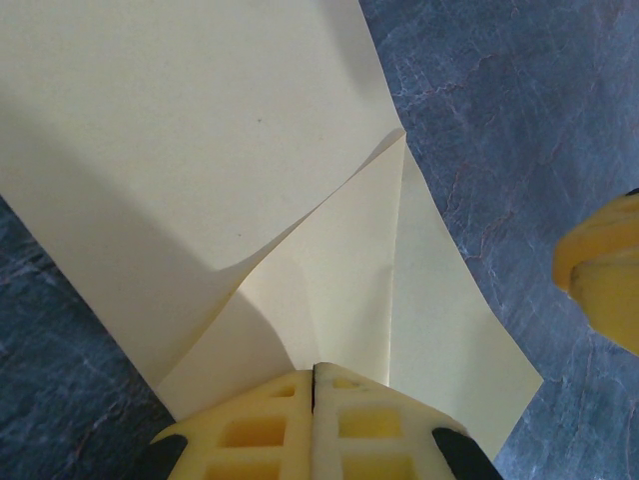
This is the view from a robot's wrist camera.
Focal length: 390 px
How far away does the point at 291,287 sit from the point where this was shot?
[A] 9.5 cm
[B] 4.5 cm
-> A
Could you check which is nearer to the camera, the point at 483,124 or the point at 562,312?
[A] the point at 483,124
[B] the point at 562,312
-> A
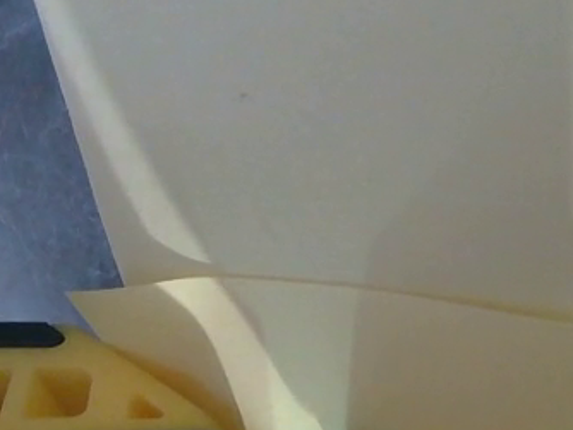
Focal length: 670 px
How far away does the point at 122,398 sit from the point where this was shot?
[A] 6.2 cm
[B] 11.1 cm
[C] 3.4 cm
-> B
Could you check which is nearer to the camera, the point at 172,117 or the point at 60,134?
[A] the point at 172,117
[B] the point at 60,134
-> A
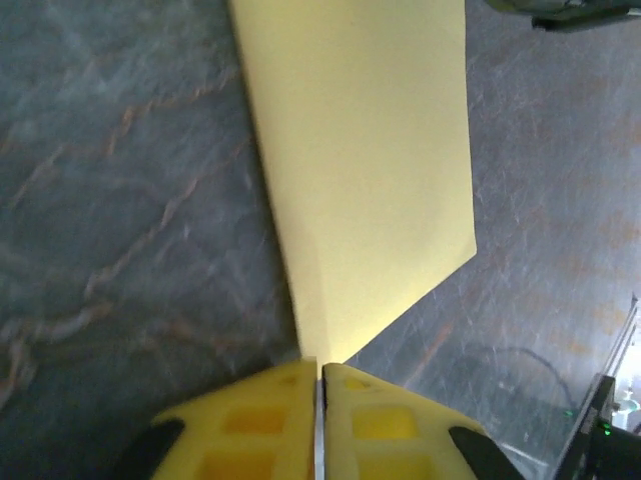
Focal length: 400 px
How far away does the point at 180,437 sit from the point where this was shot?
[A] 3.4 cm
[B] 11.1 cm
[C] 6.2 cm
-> C
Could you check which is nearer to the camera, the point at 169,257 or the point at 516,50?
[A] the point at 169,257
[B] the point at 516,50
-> A
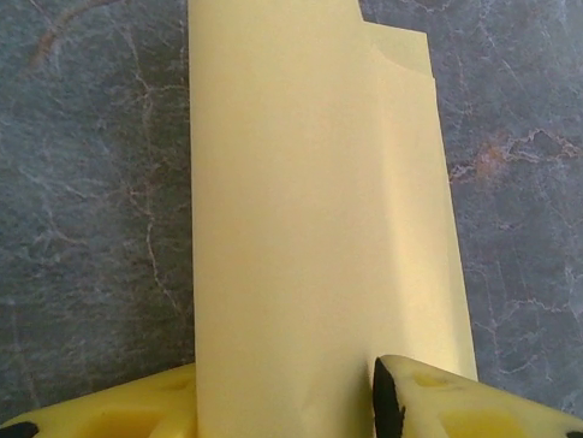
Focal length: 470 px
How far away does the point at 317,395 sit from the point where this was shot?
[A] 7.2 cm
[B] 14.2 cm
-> A
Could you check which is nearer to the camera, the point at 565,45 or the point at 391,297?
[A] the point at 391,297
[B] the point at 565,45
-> A
